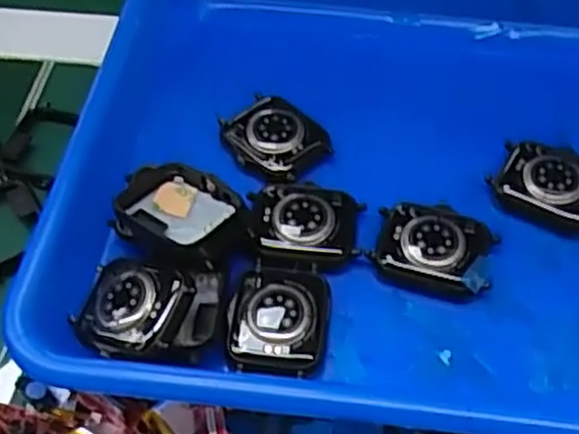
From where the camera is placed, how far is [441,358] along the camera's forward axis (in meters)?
0.285

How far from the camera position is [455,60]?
0.377 m

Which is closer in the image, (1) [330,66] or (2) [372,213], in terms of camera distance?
(2) [372,213]

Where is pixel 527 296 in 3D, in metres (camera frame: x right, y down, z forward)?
(0.092, 0.031, 0.297)

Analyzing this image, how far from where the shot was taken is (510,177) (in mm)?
320

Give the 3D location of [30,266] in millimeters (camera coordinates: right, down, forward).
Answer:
(-94, 18, 282)

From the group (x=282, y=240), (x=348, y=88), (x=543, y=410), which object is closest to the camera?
(x=543, y=410)

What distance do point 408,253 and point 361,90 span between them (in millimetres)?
100

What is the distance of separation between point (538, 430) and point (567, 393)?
0.018m

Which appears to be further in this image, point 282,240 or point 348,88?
point 348,88

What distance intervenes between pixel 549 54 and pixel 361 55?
9.5 centimetres

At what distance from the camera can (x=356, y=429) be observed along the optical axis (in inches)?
10.81

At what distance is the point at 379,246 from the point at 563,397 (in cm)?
8.6

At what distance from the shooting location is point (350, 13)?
0.393 meters

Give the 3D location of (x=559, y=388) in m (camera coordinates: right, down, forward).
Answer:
(0.097, 0.062, 0.277)

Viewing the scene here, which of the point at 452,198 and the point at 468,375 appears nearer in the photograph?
the point at 468,375

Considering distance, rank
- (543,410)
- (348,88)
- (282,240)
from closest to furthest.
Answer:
(543,410)
(282,240)
(348,88)

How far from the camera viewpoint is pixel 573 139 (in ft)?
1.126

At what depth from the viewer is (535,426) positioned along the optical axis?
27.0 centimetres

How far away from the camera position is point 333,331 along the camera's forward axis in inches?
11.34

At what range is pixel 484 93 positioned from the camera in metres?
0.364

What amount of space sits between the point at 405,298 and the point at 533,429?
0.066 m

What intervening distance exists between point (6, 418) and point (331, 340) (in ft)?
0.384
